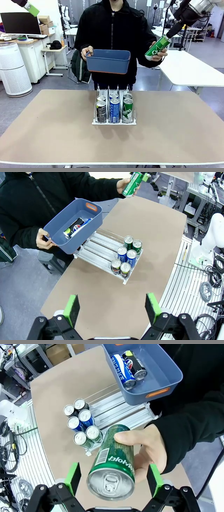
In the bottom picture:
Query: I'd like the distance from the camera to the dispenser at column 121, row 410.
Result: The depth is 24.4 in.
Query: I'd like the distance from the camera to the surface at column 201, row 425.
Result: The depth is 9.3 in.
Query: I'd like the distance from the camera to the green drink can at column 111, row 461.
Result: The depth is 5.9 in.
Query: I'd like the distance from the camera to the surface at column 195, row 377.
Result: The depth is 13.5 in.
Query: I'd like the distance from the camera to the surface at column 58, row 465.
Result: The depth is 23.1 in.
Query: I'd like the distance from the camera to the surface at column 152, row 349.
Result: The depth is 15.1 in.
